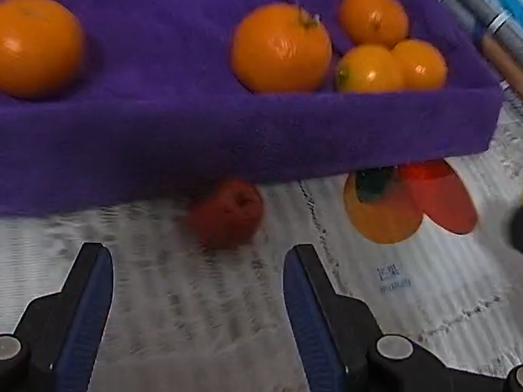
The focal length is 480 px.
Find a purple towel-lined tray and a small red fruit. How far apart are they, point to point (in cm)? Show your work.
Purple towel-lined tray: at (80, 139), depth: about 13.6 cm
Small red fruit: at (227, 212), depth: about 14.9 cm
Difference across the image: about 4.9 cm
Depth difference = 14.9 - 13.6 = 1.3 cm
Straight-line distance = sqrt(difference across the image^2 + depth difference^2) = sqrt(4.9^2 + 1.3^2) = 5.1 cm
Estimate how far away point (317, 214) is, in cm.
18.2
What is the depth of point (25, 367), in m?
0.07
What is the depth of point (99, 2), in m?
0.22
